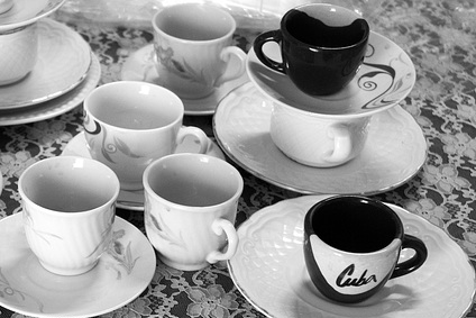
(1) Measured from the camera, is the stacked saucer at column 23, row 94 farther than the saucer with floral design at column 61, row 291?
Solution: yes
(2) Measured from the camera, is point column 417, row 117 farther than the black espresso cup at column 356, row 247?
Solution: yes
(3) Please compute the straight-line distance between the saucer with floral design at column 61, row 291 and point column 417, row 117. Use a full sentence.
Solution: Measured in 3D, the distance from the saucer with floral design at column 61, row 291 to point column 417, row 117 is 340 millimetres.
